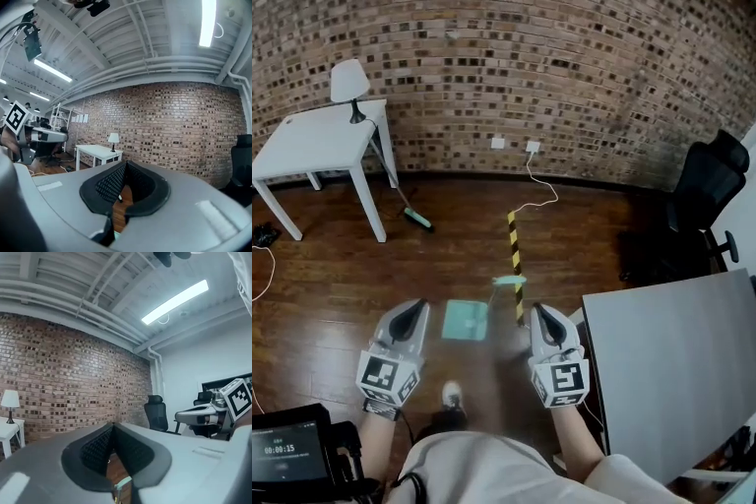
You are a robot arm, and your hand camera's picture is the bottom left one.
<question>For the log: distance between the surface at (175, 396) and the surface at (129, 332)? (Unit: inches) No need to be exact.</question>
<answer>Approximately 79in</answer>
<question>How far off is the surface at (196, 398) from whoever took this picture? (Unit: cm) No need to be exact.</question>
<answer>Approximately 195cm</answer>
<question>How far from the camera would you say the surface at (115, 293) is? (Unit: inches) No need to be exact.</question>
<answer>Approximately 55in</answer>
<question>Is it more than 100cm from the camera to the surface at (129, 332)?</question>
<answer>Yes</answer>
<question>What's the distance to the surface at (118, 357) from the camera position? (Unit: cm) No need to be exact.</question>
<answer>Approximately 212cm</answer>
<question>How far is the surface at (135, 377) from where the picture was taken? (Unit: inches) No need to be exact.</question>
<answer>Approximately 95in</answer>
